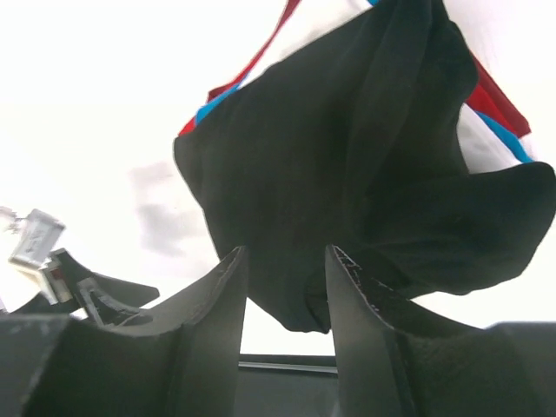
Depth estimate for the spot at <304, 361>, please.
approx. 44.3 centimetres
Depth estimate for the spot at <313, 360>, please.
approx. 43.6 centimetres
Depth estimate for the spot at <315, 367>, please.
approx. 43.6 centimetres
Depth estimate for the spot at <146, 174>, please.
approx. 46.4 centimetres
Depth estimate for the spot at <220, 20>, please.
approx. 36.5 centimetres
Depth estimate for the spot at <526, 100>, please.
approx. 27.3 centimetres
